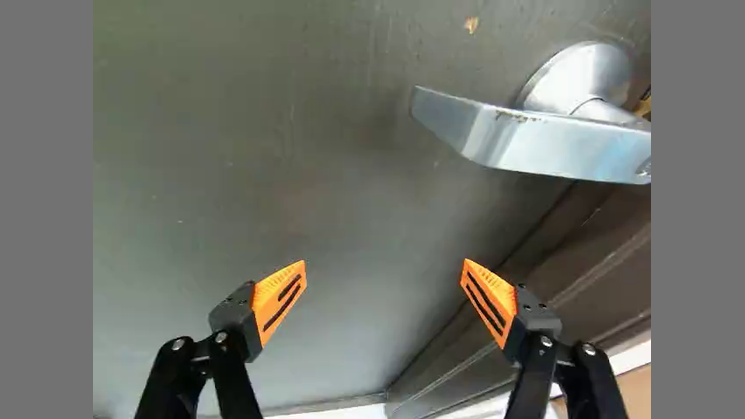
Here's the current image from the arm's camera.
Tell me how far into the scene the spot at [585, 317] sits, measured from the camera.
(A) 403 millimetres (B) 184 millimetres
(B) 184 millimetres

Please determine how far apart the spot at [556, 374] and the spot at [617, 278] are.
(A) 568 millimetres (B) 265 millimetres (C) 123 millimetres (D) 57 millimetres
(C) 123 millimetres

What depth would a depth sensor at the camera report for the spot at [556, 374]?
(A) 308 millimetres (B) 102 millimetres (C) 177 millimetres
(B) 102 millimetres

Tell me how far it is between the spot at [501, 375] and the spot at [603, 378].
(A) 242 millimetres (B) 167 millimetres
(A) 242 millimetres

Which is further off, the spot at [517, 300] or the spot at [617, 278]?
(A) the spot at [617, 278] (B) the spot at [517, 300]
(A) the spot at [617, 278]

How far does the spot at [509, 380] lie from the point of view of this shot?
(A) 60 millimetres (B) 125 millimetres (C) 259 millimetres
(C) 259 millimetres

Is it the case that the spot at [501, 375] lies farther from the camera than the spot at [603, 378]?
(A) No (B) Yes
(B) Yes

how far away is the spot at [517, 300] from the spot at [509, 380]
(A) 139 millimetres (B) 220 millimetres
(B) 220 millimetres

